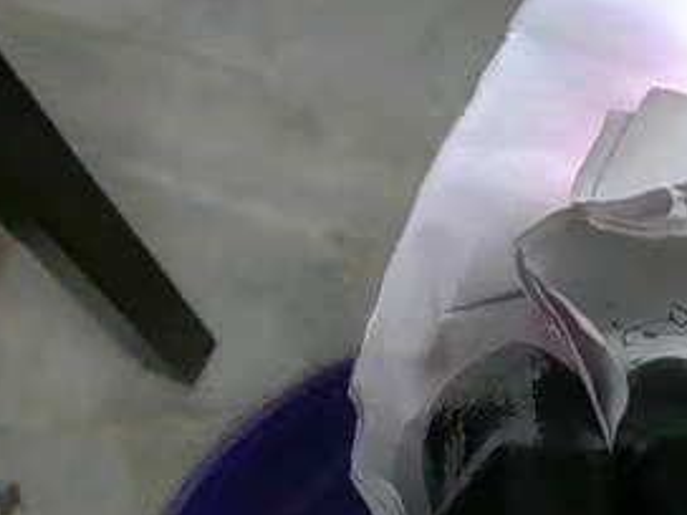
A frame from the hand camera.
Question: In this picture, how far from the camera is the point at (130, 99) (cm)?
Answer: 82.4 cm

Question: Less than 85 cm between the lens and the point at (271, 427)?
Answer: yes

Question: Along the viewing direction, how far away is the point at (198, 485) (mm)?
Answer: 379 mm

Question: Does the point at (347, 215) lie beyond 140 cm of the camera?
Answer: no

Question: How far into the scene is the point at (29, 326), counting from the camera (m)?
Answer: 0.767 m

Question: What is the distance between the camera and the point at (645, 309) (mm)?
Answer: 91 mm

